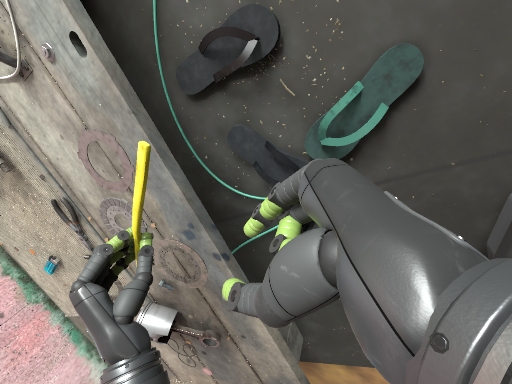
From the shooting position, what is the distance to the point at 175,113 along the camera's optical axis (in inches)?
23.03

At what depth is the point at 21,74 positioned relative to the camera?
35.5 centimetres

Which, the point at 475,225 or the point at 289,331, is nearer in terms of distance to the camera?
the point at 475,225

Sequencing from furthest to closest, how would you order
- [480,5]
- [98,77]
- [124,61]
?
[124,61]
[480,5]
[98,77]

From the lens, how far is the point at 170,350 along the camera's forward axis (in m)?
0.629

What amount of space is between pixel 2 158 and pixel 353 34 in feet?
2.164

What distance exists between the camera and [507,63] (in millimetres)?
363

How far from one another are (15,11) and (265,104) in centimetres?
37.5

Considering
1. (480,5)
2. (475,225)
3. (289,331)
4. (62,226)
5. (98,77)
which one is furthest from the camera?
(289,331)

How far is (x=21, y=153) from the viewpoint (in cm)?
44.3

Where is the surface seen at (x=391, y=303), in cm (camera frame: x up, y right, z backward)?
(-3.0, 3.6, -6.7)

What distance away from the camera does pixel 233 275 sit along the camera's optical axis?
41.3cm

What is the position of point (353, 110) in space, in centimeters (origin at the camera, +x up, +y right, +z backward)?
(14.4, 17.2, -44.5)

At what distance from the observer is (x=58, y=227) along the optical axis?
1.701 feet

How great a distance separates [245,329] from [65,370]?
64.2 cm

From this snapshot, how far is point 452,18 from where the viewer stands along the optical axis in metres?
0.360

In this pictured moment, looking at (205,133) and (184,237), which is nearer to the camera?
(184,237)

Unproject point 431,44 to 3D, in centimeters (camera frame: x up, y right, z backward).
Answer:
(22.2, 26.4, -38.1)

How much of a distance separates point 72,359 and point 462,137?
3.657ft

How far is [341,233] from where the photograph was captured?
0.299ft

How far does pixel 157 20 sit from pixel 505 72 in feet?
1.957

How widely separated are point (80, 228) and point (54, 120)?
20.8 cm
